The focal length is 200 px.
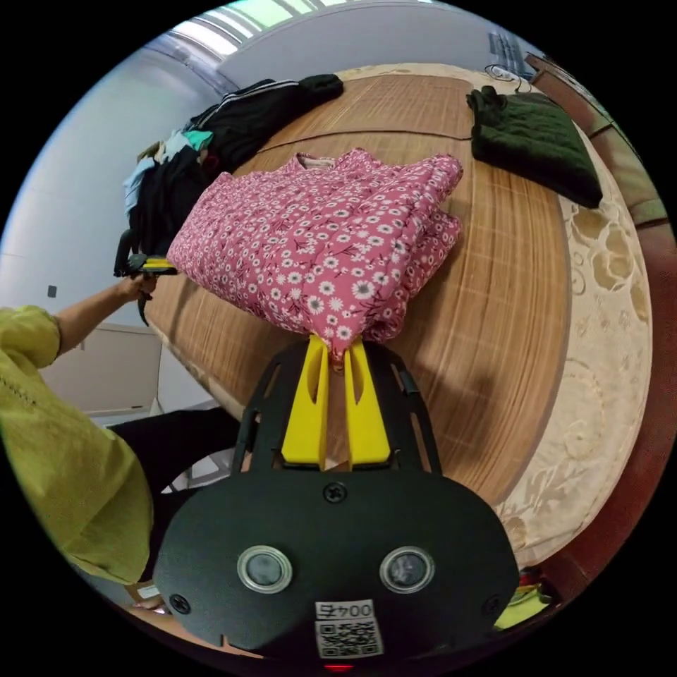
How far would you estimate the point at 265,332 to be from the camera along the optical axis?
0.324 metres

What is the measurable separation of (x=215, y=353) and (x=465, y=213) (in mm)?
523

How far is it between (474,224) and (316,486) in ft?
1.095

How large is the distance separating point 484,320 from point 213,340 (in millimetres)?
491

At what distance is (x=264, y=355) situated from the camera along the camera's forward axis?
1.049 feet

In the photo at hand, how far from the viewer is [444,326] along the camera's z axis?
0.734 feet

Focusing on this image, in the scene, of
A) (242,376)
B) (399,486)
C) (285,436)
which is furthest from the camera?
(242,376)

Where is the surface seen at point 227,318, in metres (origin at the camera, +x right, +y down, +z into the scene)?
(-0.234, -0.053, 0.370)

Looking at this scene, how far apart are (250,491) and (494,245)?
0.335 metres

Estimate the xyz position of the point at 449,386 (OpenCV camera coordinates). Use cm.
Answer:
(13.2, 5.0, 21.4)

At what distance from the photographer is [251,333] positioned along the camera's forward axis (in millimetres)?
337

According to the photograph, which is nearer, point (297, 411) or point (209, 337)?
point (297, 411)

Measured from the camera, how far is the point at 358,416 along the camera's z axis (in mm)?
74

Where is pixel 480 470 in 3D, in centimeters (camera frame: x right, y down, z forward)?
(17.6, 15.7, 18.0)

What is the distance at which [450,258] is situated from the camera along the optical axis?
226 millimetres

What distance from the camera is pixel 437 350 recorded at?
0.225m

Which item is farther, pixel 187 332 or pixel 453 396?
pixel 187 332

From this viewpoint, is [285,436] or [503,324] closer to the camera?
[285,436]

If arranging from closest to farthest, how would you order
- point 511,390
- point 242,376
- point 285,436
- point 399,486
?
point 399,486
point 285,436
point 511,390
point 242,376

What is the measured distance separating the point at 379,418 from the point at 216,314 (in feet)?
1.449

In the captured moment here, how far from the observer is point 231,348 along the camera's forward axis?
0.355 meters

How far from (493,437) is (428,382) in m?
0.112

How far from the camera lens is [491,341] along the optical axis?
0.198m
